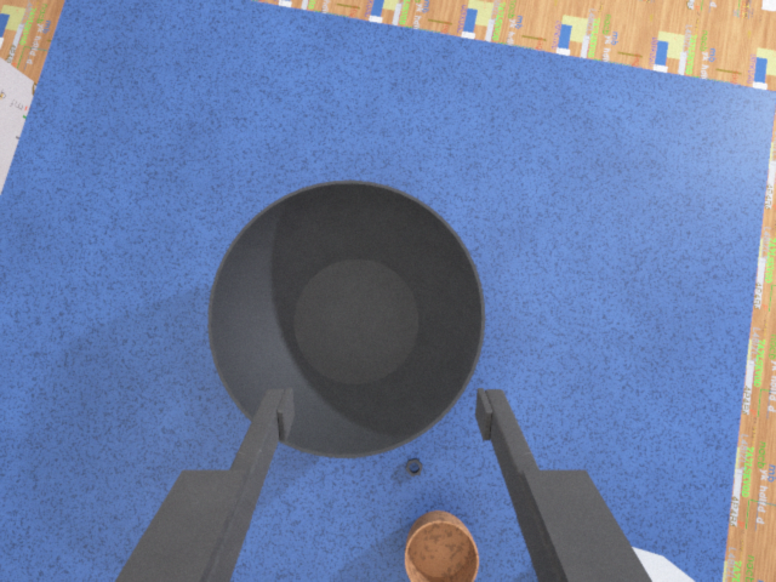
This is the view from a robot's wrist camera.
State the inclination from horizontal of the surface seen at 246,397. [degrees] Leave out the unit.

79

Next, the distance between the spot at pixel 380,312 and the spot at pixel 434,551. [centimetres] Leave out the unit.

15

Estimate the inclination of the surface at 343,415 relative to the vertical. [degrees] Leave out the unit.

35

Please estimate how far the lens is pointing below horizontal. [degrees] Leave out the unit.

82

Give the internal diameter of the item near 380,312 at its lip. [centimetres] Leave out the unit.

14

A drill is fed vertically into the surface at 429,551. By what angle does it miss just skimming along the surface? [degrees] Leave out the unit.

90

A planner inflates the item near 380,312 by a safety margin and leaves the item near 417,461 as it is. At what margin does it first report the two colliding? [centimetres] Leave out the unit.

4

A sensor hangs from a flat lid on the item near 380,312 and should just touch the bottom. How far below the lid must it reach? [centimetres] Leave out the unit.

6

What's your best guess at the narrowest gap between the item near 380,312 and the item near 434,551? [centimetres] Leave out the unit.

6

